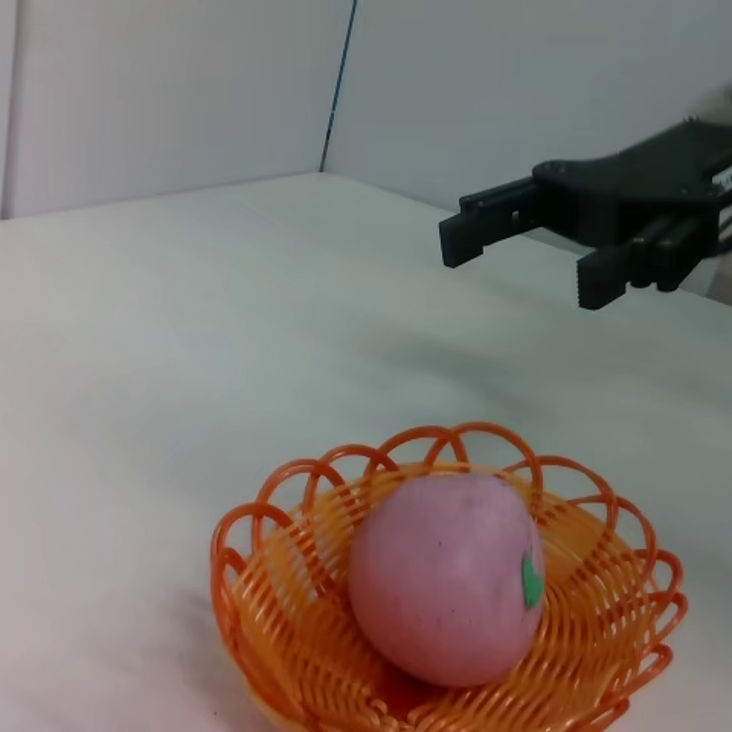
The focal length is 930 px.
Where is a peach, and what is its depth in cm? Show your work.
Location: (449, 577)
Edges: (446, 476), (446, 687)
Size in pixels = 687 - 476 = 211 px
Real size ~ 5.9 cm
Distance from the camera = focal length * real size / size in pixels = 930 * 5.9 / 211 = 26.0 cm
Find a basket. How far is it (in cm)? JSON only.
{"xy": [279, 610], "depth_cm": 26.6}
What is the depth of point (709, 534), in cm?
40.7
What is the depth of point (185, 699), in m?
0.254
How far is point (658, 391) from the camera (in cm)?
55.5
